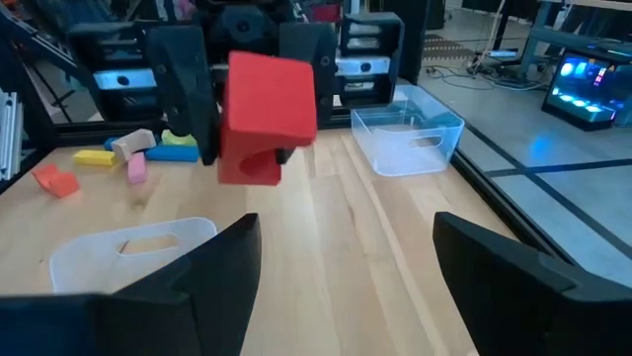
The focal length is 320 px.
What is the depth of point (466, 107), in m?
2.984
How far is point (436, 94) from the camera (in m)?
3.278
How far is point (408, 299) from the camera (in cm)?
32.4
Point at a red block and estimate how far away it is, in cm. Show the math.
Position in the image: (271, 97)
Opposite edges: (223, 116), (316, 124)
Apparent size = √((316 − 223)² + (124 − 116)²) = 93 px
Physical size ≈ 3.0 cm
Depth = focal length × physical size ÷ apparent size = 320 × 3.0 ÷ 93 = 10.3 cm
